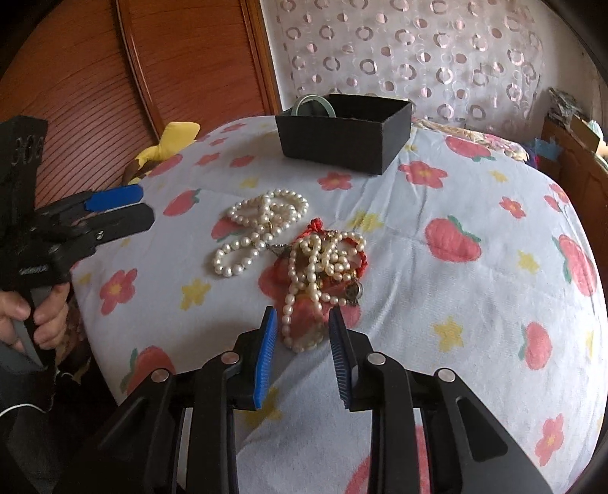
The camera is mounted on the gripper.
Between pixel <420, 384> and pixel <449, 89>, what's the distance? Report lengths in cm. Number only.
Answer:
211.9
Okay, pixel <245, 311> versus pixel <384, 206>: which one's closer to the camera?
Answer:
pixel <245, 311>
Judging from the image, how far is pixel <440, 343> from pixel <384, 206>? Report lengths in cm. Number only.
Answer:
12.2
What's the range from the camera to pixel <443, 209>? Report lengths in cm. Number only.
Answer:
17.6
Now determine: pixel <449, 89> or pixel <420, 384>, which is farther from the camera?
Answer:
pixel <449, 89>
